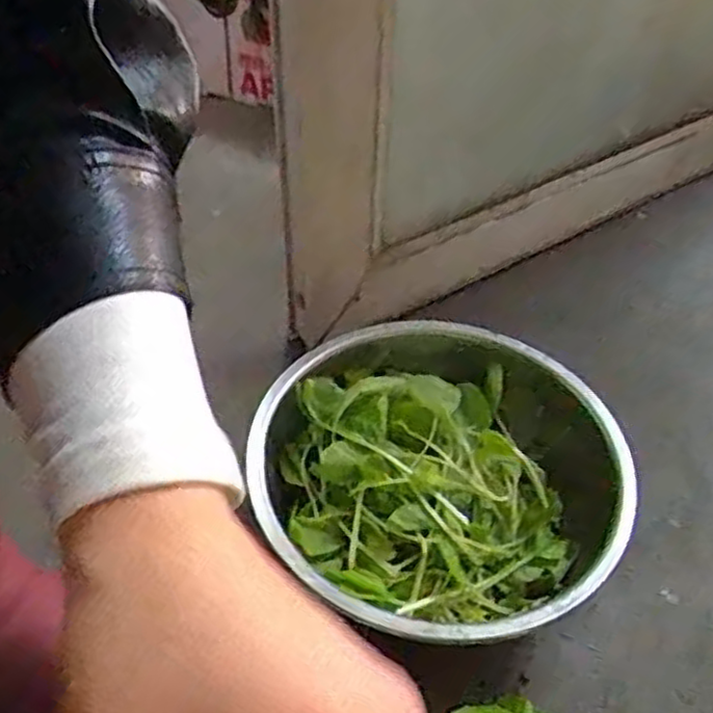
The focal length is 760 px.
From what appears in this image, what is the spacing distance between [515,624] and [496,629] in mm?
11

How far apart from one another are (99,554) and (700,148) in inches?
36.33

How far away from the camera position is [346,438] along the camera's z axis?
20.70 inches

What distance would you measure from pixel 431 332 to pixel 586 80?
408mm

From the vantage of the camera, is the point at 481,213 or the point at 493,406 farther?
the point at 481,213

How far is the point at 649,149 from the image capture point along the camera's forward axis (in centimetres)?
88.5

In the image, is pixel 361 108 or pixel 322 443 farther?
pixel 361 108

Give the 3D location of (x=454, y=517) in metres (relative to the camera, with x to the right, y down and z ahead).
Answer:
(0.065, 0.106, 0.504)

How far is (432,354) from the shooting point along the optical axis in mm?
622

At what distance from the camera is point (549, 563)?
1.655ft

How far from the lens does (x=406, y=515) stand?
1.639 ft

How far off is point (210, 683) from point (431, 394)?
0.43 meters

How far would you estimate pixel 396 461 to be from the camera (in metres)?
0.51

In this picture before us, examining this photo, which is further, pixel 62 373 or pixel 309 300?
pixel 309 300

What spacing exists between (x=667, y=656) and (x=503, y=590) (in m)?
0.12

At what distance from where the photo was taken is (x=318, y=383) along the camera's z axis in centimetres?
55.9

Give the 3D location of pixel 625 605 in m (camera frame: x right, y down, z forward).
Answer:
(0.193, 0.179, 0.547)

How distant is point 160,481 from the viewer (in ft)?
0.64

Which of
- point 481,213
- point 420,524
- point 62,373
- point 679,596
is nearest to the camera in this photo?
point 62,373

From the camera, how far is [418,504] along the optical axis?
1.648 feet

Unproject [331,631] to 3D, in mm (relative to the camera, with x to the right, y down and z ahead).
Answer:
(-6, 69, 192)

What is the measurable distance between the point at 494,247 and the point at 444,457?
35.1 centimetres

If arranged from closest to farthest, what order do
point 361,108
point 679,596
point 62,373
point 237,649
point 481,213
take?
point 237,649
point 62,373
point 679,596
point 361,108
point 481,213
